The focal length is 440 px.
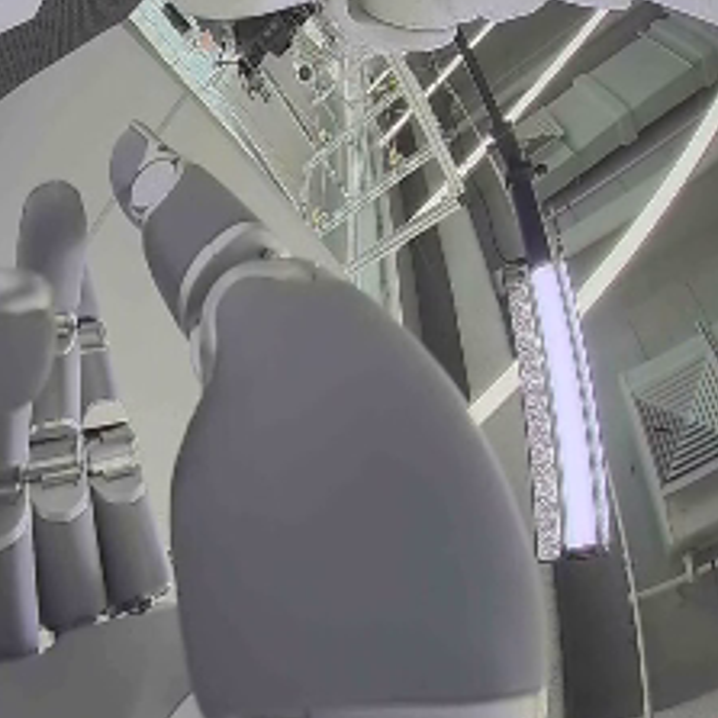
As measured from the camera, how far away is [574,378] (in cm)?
69.3

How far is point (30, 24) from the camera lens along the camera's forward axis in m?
0.297

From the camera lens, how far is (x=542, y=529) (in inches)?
25.54

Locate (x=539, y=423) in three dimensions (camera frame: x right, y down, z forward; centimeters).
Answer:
(29.0, 7.8, 69.5)

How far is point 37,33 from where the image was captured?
330mm

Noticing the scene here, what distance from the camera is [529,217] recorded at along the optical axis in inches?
30.23

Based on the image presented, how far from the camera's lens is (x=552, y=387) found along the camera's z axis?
2.303ft

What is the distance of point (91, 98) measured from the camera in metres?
0.959

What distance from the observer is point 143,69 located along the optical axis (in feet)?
3.693

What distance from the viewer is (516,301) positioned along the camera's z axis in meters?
0.749
